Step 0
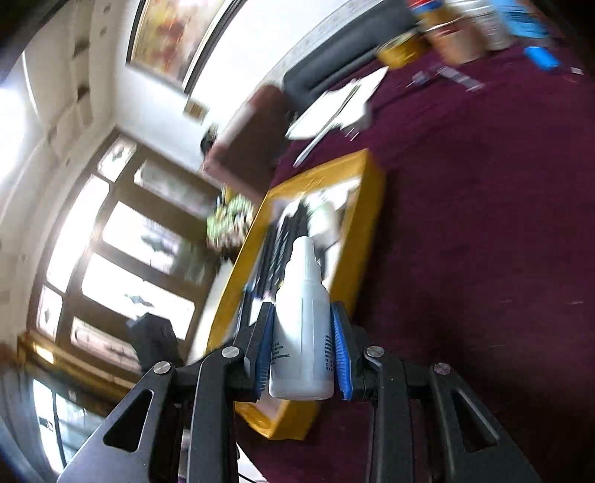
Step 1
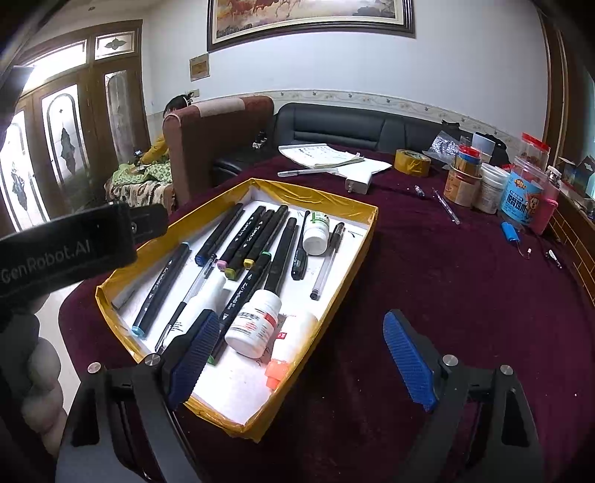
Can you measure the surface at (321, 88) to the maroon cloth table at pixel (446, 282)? I'd say 1.79 m.
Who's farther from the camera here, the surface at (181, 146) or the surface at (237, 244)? The surface at (181, 146) sits farther back.
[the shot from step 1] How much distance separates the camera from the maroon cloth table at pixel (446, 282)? Estimated at 0.25 m.
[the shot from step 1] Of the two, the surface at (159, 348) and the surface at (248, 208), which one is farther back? That would be the surface at (248, 208).
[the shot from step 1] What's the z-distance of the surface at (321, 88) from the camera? Roughly 1.46 m from the viewpoint.
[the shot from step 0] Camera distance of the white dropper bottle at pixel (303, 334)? It's about 0.10 m away.
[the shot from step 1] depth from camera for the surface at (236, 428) 0.10 m, roughly.
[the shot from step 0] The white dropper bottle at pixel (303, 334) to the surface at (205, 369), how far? 0.05 m or so.
